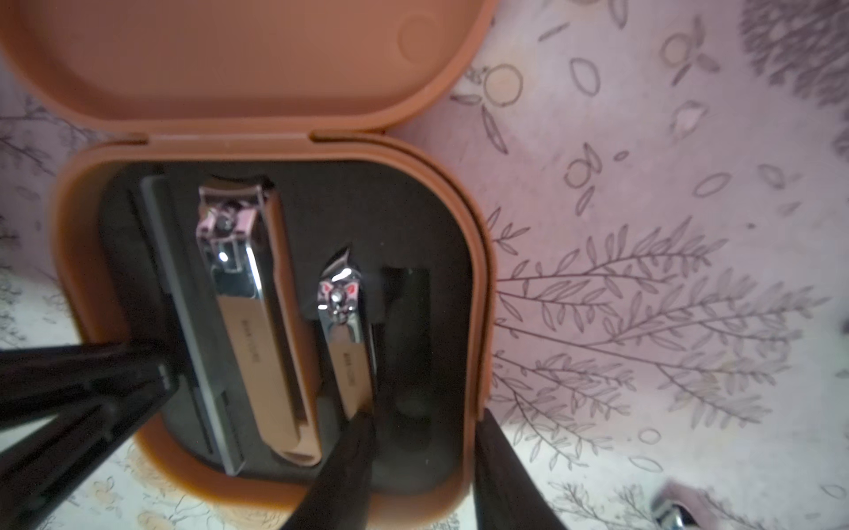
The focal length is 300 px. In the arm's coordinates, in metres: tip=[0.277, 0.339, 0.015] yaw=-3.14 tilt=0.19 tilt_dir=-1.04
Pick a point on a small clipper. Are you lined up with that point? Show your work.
Small clipper: at (340, 315)
Where the gripper would land: (421, 431)
Error right in the picture ≈ -0.021 m
Error up in the picture ≈ 0.042 m
Picture right, in the arm's axes = (cos(yaw), sin(yaw)) = (cos(-3.14), sin(-3.14)) = (-1.000, -0.002)
Picture up, in the arm's axes = (-sin(yaw), cos(yaw)) = (0.002, -1.000)
Move = error right × picture right + error up × picture up = -0.021 × (-1.000, -0.002) + 0.042 × (0.002, -1.000) = (0.021, -0.042) m
Goal = tip + move = (0.277, 0.339) + (0.021, -0.042) = (0.298, 0.297) m
Distance to move = √(0.021² + (-0.042)²) = 0.047 m
Lined up (within 0.02 m)? 0.047 ≥ 0.02, so no
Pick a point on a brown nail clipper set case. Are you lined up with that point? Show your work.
Brown nail clipper set case: at (246, 94)
Where the gripper would land: (421, 431)
Error right in the picture ≈ -0.043 m
Error up in the picture ≈ 0.090 m
Picture right, in the arm's axes = (cos(yaw), sin(yaw)) = (cos(-3.14), sin(-3.14)) = (-1.000, -0.002)
Picture up, in the arm's axes = (-sin(yaw), cos(yaw)) = (0.002, -1.000)
Move = error right × picture right + error up × picture up = -0.043 × (-1.000, -0.002) + 0.090 × (0.002, -1.000) = (0.043, -0.090) m
Goal = tip + move = (0.277, 0.339) + (0.043, -0.090) = (0.320, 0.249) m
Distance to move = √(0.043² + (-0.090)²) = 0.100 m
Lined up (within 0.02 m)? 0.100 ≥ 0.02, so no
